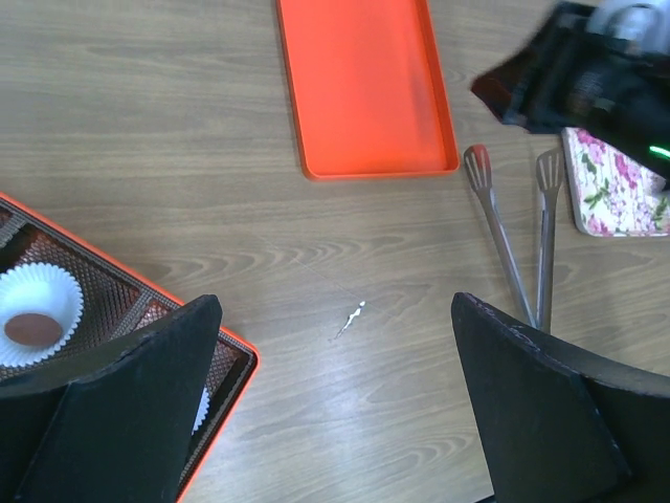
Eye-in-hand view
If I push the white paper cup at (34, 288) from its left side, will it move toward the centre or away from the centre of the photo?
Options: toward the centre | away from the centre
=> toward the centre
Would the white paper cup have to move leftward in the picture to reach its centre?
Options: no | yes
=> no
